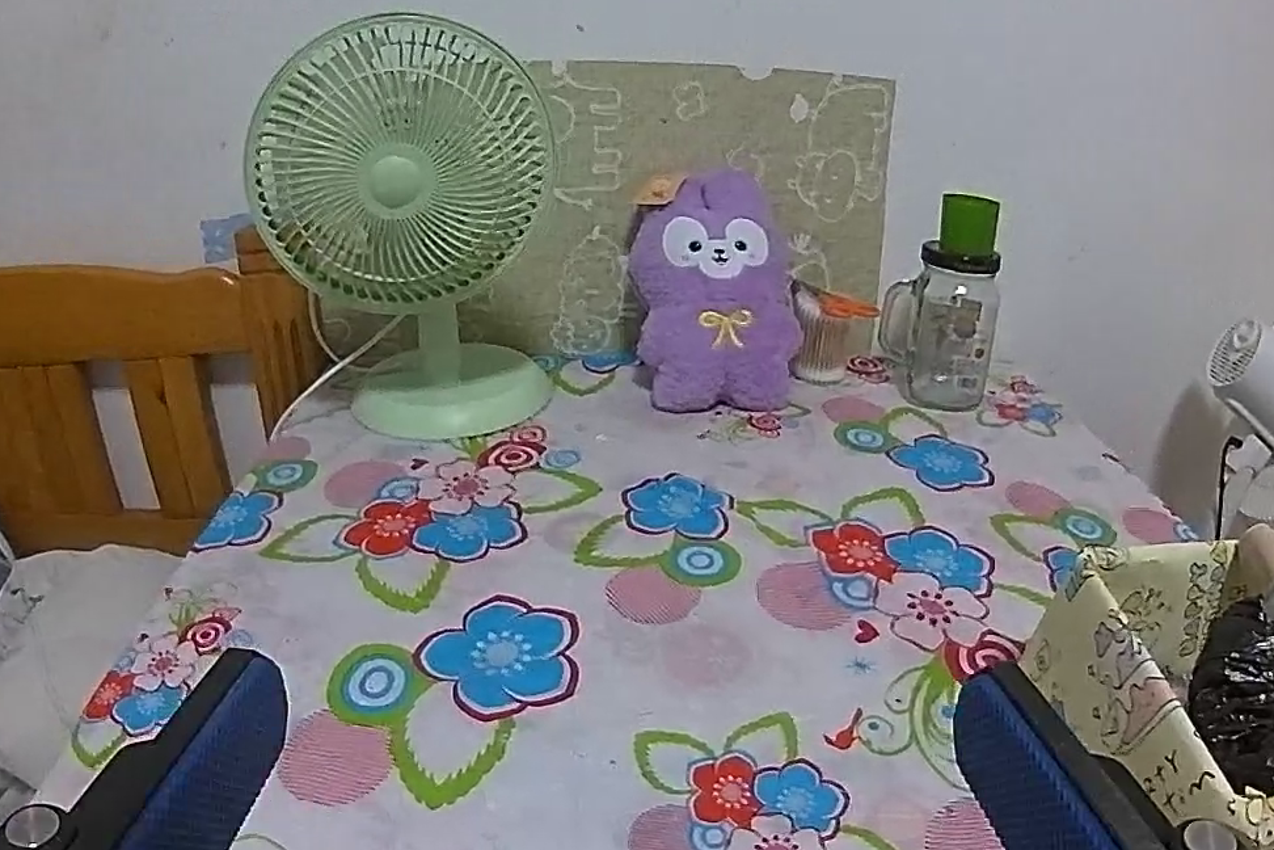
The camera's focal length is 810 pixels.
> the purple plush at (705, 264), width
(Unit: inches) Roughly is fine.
Approximately 5 in.
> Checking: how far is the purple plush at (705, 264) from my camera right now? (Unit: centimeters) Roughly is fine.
Approximately 66 cm.
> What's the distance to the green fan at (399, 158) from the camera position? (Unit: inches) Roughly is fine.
Approximately 19 in.
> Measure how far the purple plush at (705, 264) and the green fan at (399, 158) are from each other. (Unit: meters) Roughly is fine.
Approximately 0.28 m.
